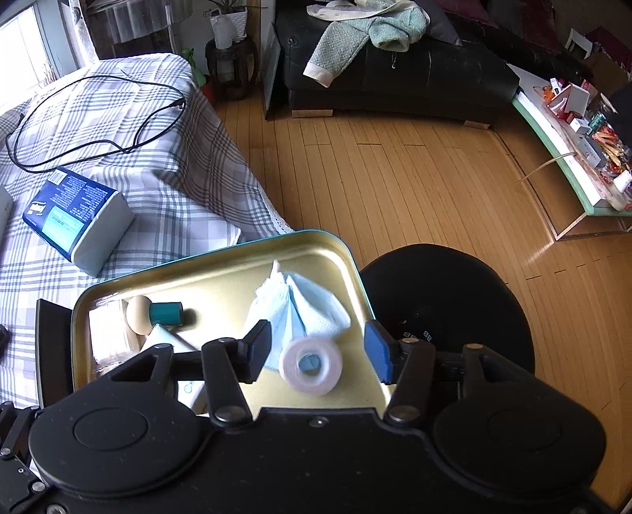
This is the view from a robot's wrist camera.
> In this picture, how far from the camera is the tray?
A. 0.28 meters B. 0.53 meters
A
> closer to camera: the white tape roll near 319,384 or the black round stool near 233,89?
A. the white tape roll B. the black round stool
A
> I'd like to know the width of the white tape roll near 319,384.
A. 0.05 meters B. 0.08 meters C. 0.02 meters D. 0.03 meters
A
